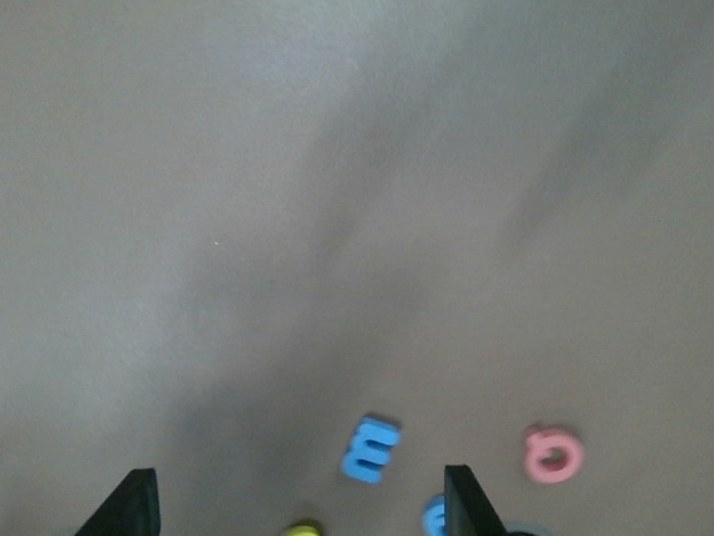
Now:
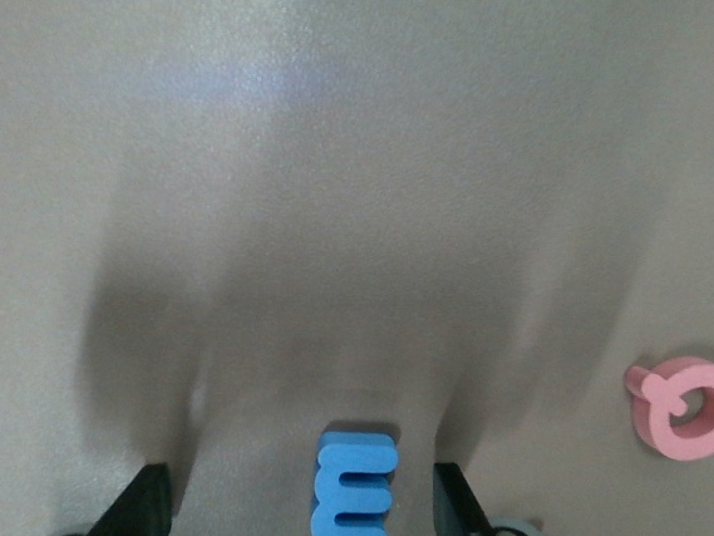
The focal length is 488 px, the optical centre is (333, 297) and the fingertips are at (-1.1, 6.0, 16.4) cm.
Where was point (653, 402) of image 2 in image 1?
[534, 447]
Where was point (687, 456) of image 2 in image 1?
[546, 480]
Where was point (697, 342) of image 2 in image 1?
[566, 423]
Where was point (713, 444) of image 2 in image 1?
[562, 476]
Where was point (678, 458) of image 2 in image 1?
[541, 480]
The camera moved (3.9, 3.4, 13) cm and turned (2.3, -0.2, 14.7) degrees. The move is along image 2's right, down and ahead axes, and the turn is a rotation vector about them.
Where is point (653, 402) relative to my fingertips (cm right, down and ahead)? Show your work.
Same point in image 1: (534, 447)
Lens distortion: small
Without the rotation = (534, 447) rotated by (-2.3, 0.2, -14.7) degrees = (573, 412)
Parallax in x = 573 − 653 = -80 px
Pixels from centre = 573 − 333 = 240 px
Depth = (focal length × move right − pixels from centre × move ahead) ÷ parallax = (488 × 3.9 − 240 × 13) ÷ (-80) = (1903.2 − 3120) ÷ (-80) = -1216.8 ÷ (-80) = 15.2 cm
Right of the camera = (x − centre x) × depth ÷ focal length = (653 − 333) × 15.2 ÷ 488 = 10.0 cm
Down from the camera = (y − centre y) × depth ÷ focal length = (402 − 297) × 15.2 ÷ 488 = 3.3 cm
From the fingertips = (right, down, depth) − fingertips = (10.0, 3.3, 15.2) − (-1.1, 6.0, 16.4) = (11.1, -2.7, -1.2) cm
Would closing now pinch that exact spot? no
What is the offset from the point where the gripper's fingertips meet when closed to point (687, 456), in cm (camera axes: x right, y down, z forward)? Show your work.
Same point in image 1: (546, 480)
Lens distortion: small
Without the rotation = (546, 480) rotated by (-2.3, 0.2, -14.7) degrees = (594, 441)
Parallax in x = 594 − 687 = -93 px
Pixels from centre = 594 − 333 = 261 px
Depth = (focal length × move right − pixels from centre × move ahead) ÷ parallax = (488 × 3.9 − 261 × 13) ÷ (-93) = (1903.2 − 3393) ÷ (-93) = -1489.8 ÷ (-93) = 16.0 cm
Right of the camera = (x − centre x) × depth ÷ focal length = (687 − 333) × 16.0 ÷ 488 = 11.6 cm
Down from the camera = (y − centre y) × depth ÷ focal length = (456 − 297) × 16.0 ÷ 488 = 5.2 cm
From the fingertips = (right, down, depth) − fingertips = (11.6, 5.2, 16.0) − (-1.1, 6.0, 16.4) = (12.7, -0.8, -0.4) cm
Would closing now pinch that exact spot? no
